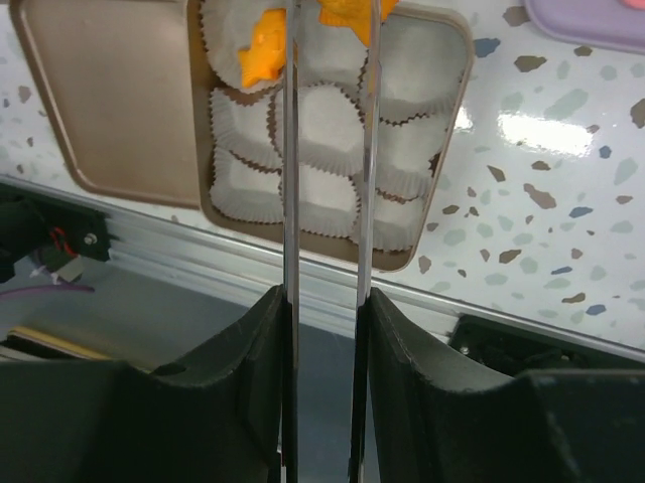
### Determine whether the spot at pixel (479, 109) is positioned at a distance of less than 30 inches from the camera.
yes

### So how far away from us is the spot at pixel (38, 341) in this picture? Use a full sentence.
The spot at pixel (38, 341) is at a depth of 24.2 inches.

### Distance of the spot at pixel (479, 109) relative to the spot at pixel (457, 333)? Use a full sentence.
The vector from the spot at pixel (457, 333) to the spot at pixel (479, 109) has a length of 8.6 inches.

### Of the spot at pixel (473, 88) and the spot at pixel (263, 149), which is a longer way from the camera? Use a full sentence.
Between the spot at pixel (473, 88) and the spot at pixel (263, 149), the one lying at greater depth is the spot at pixel (263, 149).

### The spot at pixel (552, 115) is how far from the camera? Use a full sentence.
Seen from the camera, the spot at pixel (552, 115) lies at a depth of 10.9 inches.

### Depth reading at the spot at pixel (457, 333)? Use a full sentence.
From where the picture was taken, the spot at pixel (457, 333) is about 15.7 inches away.

